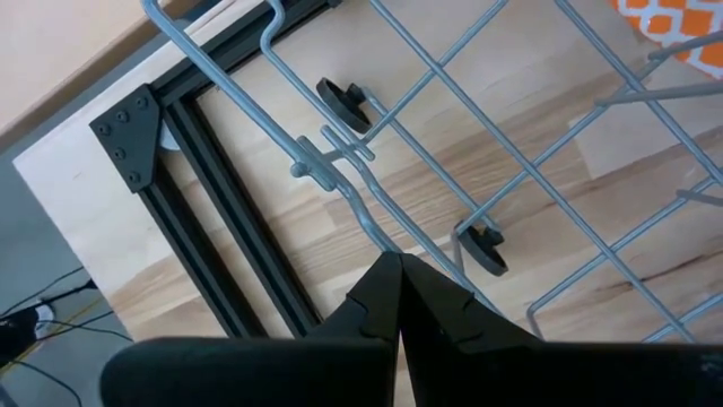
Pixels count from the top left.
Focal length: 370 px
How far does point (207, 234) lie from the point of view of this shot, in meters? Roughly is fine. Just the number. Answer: 0.30
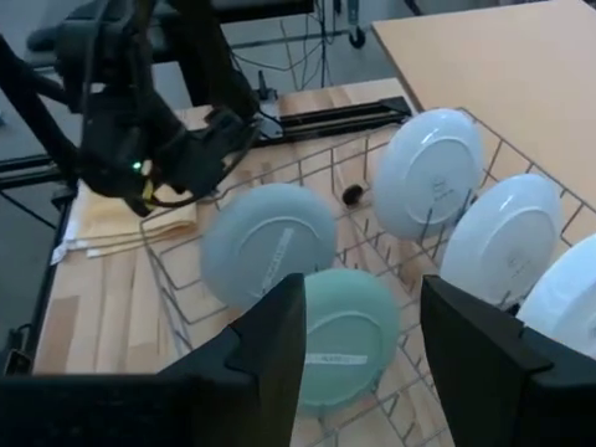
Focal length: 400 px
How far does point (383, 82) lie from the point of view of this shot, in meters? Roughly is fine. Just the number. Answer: 1.03
